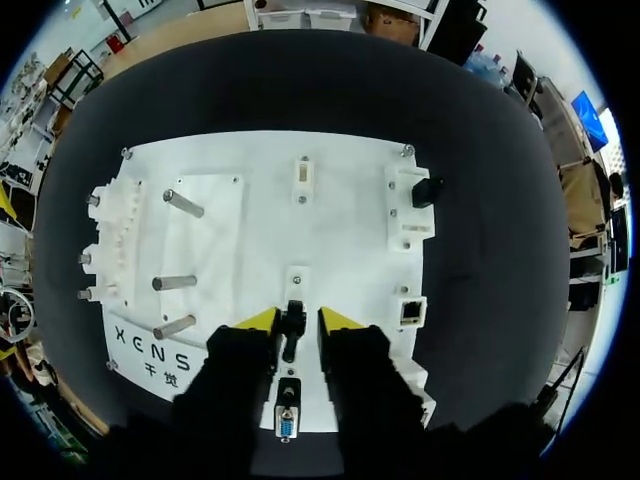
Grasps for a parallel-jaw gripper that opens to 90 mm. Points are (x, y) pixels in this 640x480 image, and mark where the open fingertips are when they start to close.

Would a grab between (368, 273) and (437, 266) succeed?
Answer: No

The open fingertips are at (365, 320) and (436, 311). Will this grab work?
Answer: Yes

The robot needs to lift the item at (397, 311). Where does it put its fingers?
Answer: [[376, 312], [429, 306]]

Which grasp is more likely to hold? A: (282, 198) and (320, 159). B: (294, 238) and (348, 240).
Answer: A

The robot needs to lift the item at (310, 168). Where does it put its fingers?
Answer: [[279, 179], [328, 180]]

